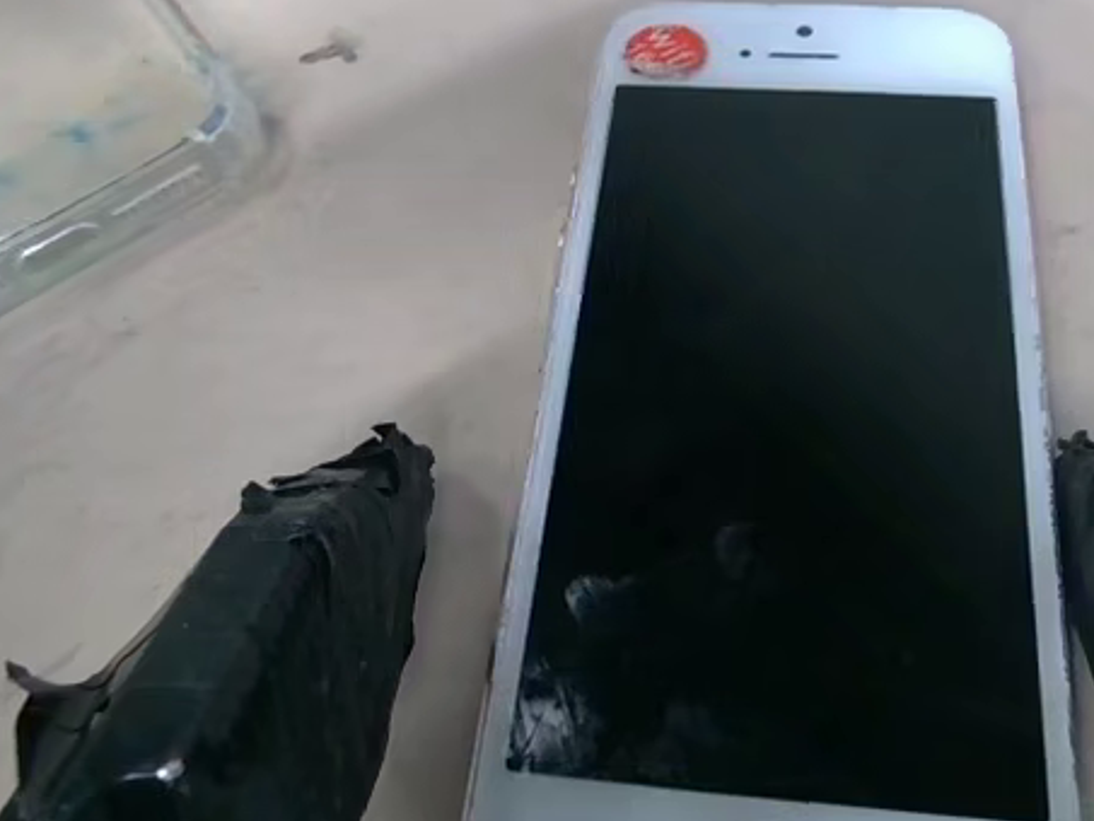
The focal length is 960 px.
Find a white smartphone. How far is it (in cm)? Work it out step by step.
Pixel: (788, 484)
Endpoints: (525, 496), (1051, 496)
Size in the image = 1051 - 525 = 526 px
Physical size: about 5.3 cm
Depth = focal length * physical size / size in the image = 960 * 5.3 / 526 = 9.7 cm
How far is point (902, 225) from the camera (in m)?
0.11
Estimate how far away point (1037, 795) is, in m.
0.08
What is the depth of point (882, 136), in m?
0.12
